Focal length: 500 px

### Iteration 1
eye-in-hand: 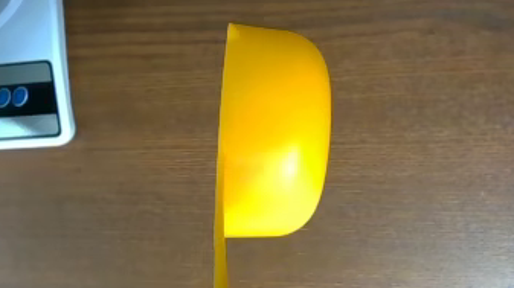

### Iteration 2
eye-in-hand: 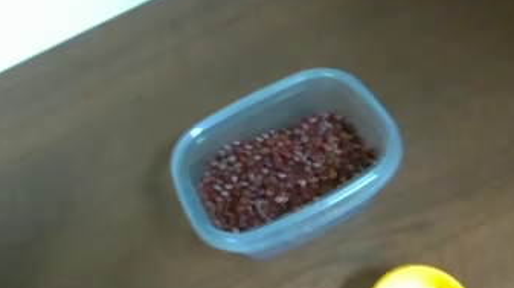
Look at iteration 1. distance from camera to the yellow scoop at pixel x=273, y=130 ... 12.5 cm.
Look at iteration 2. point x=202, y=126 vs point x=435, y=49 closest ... Point x=202, y=126.
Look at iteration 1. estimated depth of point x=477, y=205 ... 34.1 cm.
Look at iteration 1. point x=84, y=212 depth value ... 37.6 cm.
